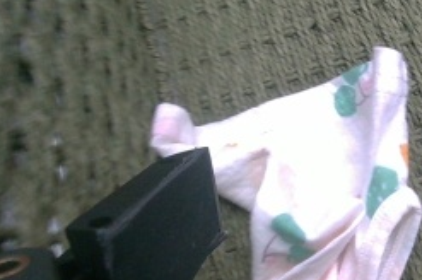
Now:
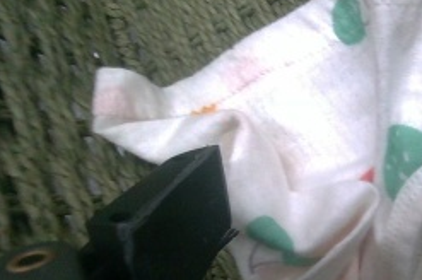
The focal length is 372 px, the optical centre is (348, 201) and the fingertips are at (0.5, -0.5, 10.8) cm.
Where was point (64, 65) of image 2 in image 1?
[136, 96]
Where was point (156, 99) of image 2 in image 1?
[192, 133]
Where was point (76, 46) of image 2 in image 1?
[141, 85]
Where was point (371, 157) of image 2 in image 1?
[356, 189]
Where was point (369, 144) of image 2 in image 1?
[354, 182]
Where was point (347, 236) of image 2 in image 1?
[339, 236]
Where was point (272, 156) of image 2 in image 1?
[287, 180]
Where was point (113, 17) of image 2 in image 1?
[160, 72]
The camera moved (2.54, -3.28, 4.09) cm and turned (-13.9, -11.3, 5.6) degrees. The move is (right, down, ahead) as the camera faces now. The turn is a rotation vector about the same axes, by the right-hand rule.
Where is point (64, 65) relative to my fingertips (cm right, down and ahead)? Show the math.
Match in image 1: (136, 96)
Lens distortion: small
Corrected for the turn = (136, 96) rotated by (13.9, 11.3, -5.6) degrees = (197, 23)
Parallax in x = 197 - 64 = 133 px
Pixels from centre = 197 - 348 = -151 px
Depth = (focal length × move right - pixels from centre × move ahead) / parallax = (372 × 2.54 - (-151) × 4.09) / 133 = (944.88 - (-617.59)) / 133 = 1562.47 / 133 = 11.7 cm
Right of the camera ≈ -9.1 cm
Down from the camera ≈ -4.3 cm
Offset = (right, down, depth) - fingertips = (-9.1, -4.3, 11.7) - (0.5, -0.5, 10.8) = (-9.6, -3.8, 0.9) cm
Is that point where the fingertips would close? no
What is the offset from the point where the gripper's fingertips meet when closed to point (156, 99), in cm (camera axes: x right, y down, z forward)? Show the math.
Match in image 1: (192, 133)
Lens distortion: small
Corrected for the turn = (192, 133) rotated by (13.9, 11.3, -5.6) degrees = (255, 54)
Parallax in x = 255 - 156 = 99 px
Pixels from centre = 255 - 348 = -93 px
Depth = (focal length × move right - pixels from centre × move ahead) / parallax = (372 × 2.54 - (-93) × 4.09) / 99 = (944.88 - (-380.37)) / 99 = 1325.25 / 99 = 13.4 cm
Right of the camera = (x - centre x) × depth / focal length = (156 - 348) × 13.4 / 372 = -6.9 cm
Down from the camera = (y - centre y) × depth / focal length = (99 - 201) × 13.4 / 372 = -3.7 cm
Offset = (right, down, depth) - fingertips = (-6.9, -3.7, 13.4) - (0.5, -0.5, 10.8) = (-7.4, -3.2, 2.6) cm
Is that point where the fingertips would close? no
